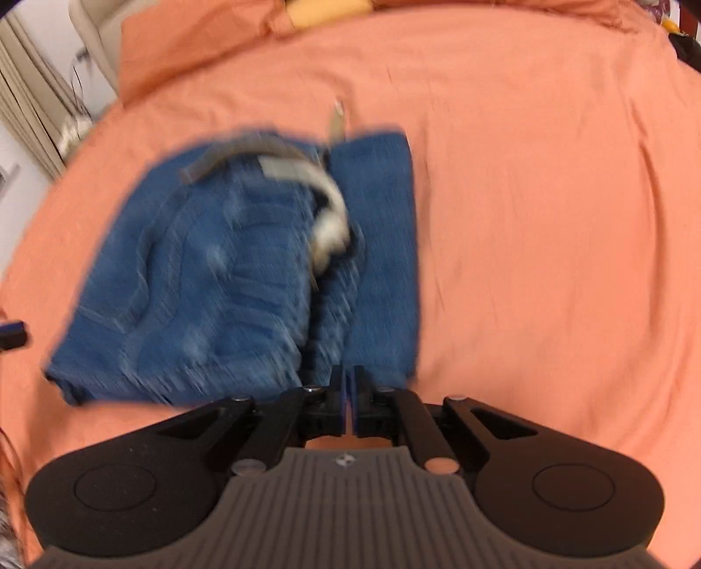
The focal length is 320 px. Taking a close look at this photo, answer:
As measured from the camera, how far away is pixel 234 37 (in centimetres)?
58.6

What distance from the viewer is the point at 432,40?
0.386 meters

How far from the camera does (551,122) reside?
0.798 feet

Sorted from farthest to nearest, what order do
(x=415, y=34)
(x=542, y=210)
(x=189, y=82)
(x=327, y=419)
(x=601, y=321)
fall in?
(x=189, y=82) → (x=415, y=34) → (x=542, y=210) → (x=601, y=321) → (x=327, y=419)

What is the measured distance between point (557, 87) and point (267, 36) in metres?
0.666

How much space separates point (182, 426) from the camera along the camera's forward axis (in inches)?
2.58

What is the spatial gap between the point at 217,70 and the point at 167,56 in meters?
0.245

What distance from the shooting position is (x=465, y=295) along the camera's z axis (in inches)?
7.59

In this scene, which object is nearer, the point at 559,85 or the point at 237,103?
the point at 559,85

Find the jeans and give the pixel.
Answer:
(246, 272)

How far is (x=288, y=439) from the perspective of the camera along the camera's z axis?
6.5cm

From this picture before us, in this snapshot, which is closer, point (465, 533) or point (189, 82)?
point (465, 533)

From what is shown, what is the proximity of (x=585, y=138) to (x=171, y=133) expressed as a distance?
62.7 centimetres

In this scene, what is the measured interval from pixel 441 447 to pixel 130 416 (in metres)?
0.237

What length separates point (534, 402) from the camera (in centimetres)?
14.4

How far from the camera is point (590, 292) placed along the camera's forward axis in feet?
0.537

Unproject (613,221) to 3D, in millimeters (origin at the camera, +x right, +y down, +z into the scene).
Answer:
(206, -56, 179)

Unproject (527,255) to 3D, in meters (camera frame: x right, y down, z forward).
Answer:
(0.125, -0.026, 0.195)
